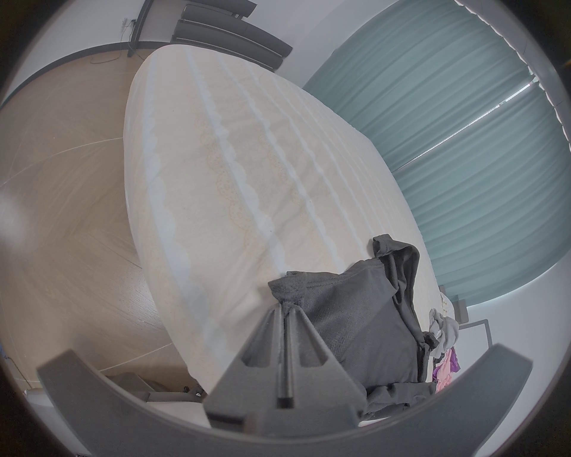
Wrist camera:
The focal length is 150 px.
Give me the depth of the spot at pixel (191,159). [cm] About 11.7 centimeters
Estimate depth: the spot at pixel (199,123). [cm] About 13.4 centimeters
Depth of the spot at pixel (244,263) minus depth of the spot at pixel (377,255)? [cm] About -11.9 centimeters
